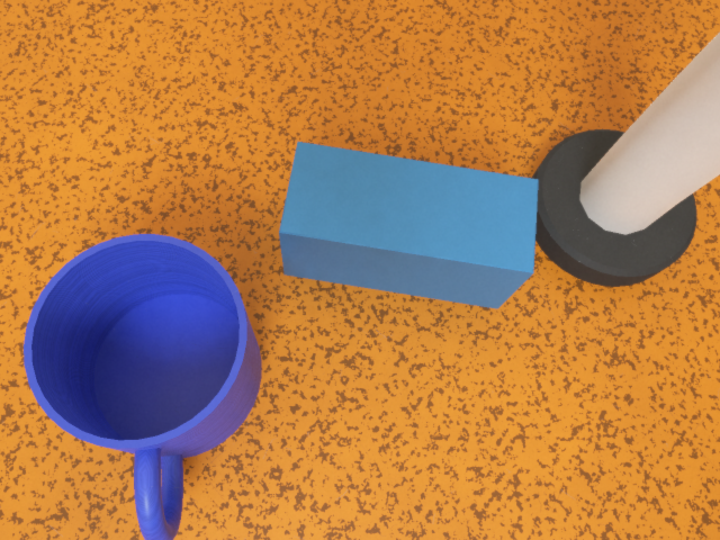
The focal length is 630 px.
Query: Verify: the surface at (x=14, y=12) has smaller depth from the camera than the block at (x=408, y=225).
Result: no
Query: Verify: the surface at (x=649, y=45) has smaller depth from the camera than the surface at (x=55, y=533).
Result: no
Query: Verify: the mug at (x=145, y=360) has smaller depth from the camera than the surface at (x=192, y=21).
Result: yes
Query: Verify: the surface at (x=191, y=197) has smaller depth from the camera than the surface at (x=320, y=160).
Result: no
